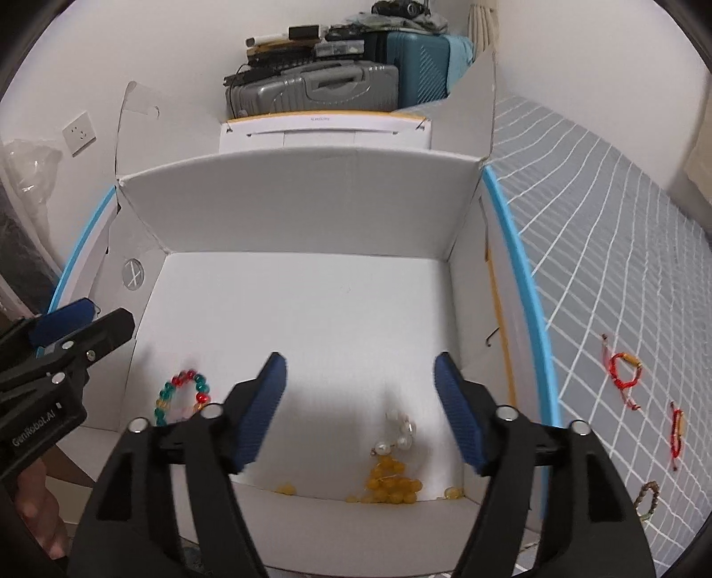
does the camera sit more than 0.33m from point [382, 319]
no

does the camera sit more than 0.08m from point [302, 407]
yes

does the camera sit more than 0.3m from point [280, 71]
yes

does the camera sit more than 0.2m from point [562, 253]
yes

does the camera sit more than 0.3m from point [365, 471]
no

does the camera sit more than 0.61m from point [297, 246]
no

